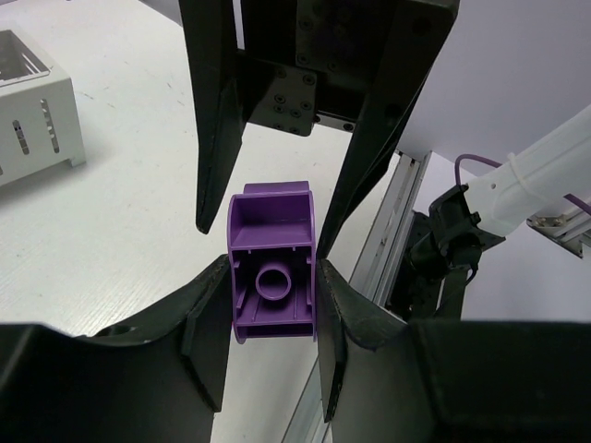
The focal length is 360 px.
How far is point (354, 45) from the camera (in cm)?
15.9
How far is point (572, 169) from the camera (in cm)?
34.4
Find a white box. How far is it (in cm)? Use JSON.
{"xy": [40, 125], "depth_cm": 38.6}
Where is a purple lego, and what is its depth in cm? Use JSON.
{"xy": [271, 237], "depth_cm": 13.9}
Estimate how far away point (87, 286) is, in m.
0.393
